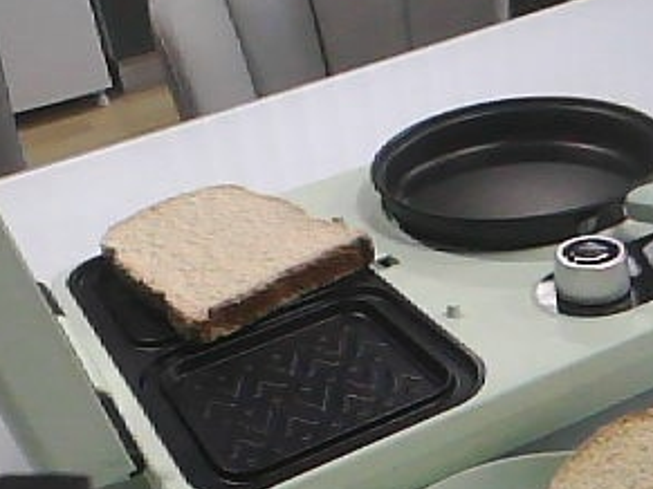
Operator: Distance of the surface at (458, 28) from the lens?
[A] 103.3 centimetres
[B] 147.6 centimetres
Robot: B
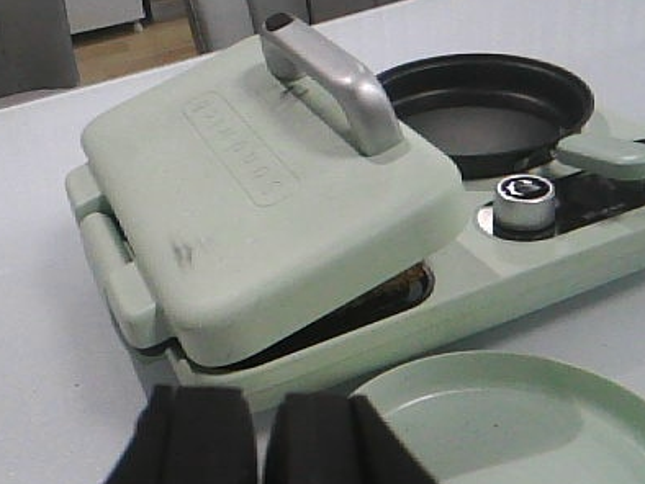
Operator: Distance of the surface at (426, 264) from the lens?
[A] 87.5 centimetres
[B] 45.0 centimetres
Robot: B
